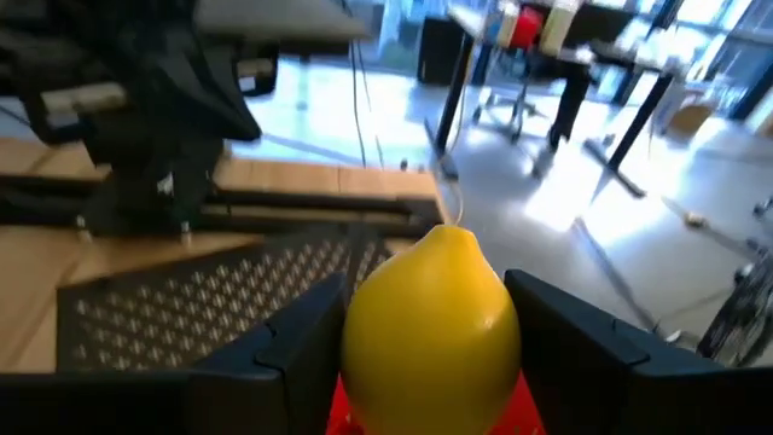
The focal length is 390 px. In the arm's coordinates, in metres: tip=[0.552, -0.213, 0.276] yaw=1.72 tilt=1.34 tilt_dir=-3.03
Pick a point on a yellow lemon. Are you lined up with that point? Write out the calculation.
Yellow lemon: at (431, 326)
Where the gripper would land, going straight down: (432, 284)
Error right in the picture ~ -0.005 m
Error up in the picture ~ -0.027 m
Picture right, in the arm's axes = (cos(yaw), sin(yaw)) = (cos(1.72), sin(1.72)) = (-0.149, 0.989)
Picture up, in the arm's axes = (-sin(yaw), cos(yaw)) = (-0.989, -0.149)
Move = error right * picture right + error up * picture up = -0.005 * (-0.149, 0.989) + (-0.027) * (-0.989, -0.149) = (0.027, -0.001) m
Target = tip + move = (0.552, -0.213) + (0.027, -0.001) = (0.579, -0.214) m
Distance to move = sqrt(0.027**2 + (-0.001)**2) = 0.027 m
Lined up (within 0.02 m)? 0.027 >= 0.02, so no
